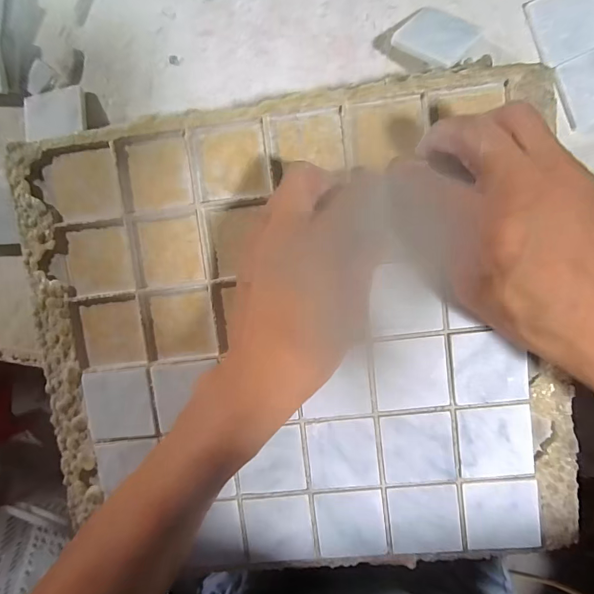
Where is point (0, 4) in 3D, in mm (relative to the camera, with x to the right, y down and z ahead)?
(-218, -214, 294)

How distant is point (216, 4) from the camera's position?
298mm

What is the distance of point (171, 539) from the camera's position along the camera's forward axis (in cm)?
19.5

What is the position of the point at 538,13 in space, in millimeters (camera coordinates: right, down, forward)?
(173, -202, 276)

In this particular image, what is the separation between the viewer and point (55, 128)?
0.295 metres

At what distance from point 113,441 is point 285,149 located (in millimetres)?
238

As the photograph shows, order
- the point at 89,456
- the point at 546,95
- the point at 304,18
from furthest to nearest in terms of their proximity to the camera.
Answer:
the point at 304,18 → the point at 89,456 → the point at 546,95

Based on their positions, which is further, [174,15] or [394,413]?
[174,15]

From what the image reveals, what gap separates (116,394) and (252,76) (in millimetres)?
260

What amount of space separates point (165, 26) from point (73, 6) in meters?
0.073

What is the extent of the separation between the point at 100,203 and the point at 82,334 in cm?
9.3

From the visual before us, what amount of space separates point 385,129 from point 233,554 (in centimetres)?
31.3

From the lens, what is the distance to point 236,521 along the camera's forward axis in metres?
0.260

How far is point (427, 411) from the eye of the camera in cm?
24.6

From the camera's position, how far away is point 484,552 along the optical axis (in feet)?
0.798

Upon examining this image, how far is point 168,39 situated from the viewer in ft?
0.992

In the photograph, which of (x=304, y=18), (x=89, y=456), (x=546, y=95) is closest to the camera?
(x=546, y=95)

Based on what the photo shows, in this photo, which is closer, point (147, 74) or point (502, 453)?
point (502, 453)

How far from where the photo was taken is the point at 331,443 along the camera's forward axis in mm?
253

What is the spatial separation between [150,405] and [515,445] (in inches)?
9.90

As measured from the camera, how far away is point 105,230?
0.262 meters

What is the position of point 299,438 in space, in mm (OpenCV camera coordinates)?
(2, 100, 253)

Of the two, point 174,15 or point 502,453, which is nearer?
point 502,453
